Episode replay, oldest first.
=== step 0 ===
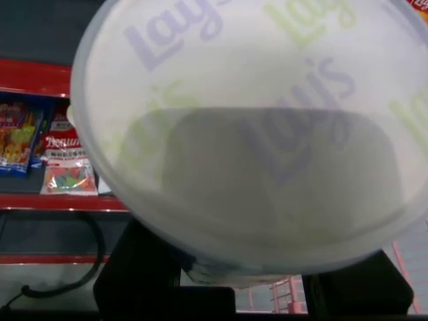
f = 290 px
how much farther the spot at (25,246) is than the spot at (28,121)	24.5 cm.
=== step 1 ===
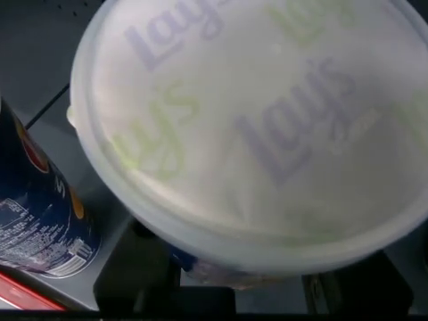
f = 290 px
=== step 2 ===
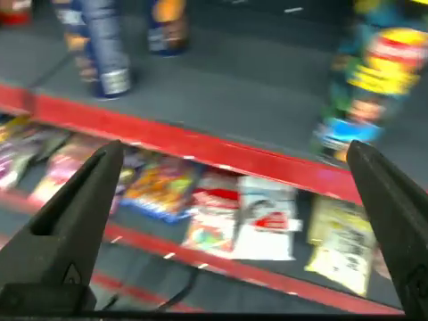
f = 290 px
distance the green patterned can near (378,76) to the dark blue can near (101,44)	32.0 cm.
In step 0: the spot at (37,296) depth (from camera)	101.6 cm.
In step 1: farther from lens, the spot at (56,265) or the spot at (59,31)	The spot at (59,31).
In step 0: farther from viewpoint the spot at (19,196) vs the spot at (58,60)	The spot at (19,196).
